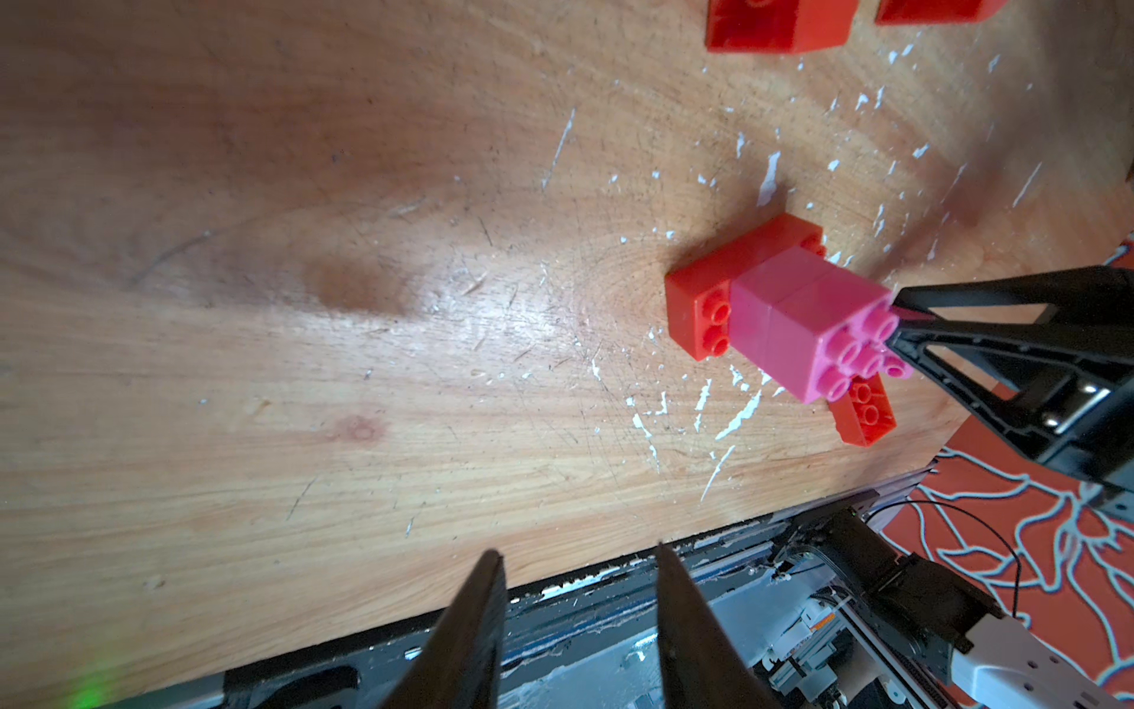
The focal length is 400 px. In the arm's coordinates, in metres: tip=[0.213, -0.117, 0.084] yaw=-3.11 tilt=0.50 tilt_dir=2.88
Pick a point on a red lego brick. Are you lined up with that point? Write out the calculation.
Red lego brick: pixel (750, 25)
Where the gripper would land: (486, 390)
Error right in the picture ≈ 0.079 m
Error up in the picture ≈ 0.100 m
Picture right, in the arm's axes = (cos(yaw), sin(yaw)) = (cos(-3.11), sin(-3.11)) = (-1.000, -0.032)
Picture up, in the arm's axes = (-sin(yaw), cos(yaw)) = (0.032, -1.000)
Move = error right · picture right + error up · picture up = 0.079 · (-1.000, -0.032) + 0.100 · (0.032, -1.000) = (-0.076, -0.103) m
Target = tip + move = (0.213, -0.117) + (-0.076, -0.103) = (0.137, -0.220) m
Distance to move = √((-0.076)² + (-0.103)²) = 0.128 m
Lined up (within 0.02 m)? 0.128 ≥ 0.02, so no
